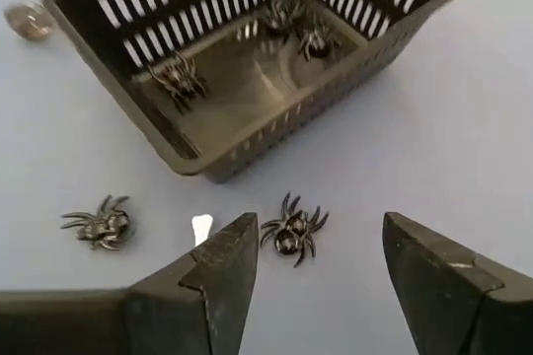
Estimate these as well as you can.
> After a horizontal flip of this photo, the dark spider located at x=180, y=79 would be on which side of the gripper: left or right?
right
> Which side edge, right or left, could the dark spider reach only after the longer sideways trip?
right
